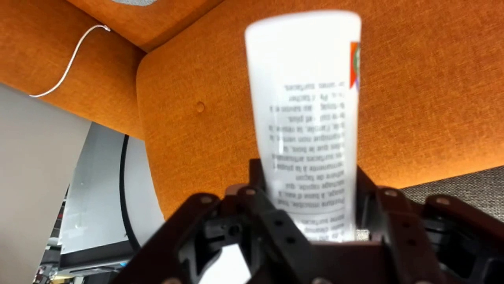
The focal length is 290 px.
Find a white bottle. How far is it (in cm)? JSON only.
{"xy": [303, 55], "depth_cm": 11.1}
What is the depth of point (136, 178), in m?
1.158
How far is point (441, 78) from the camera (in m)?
0.433
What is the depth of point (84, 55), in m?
0.708
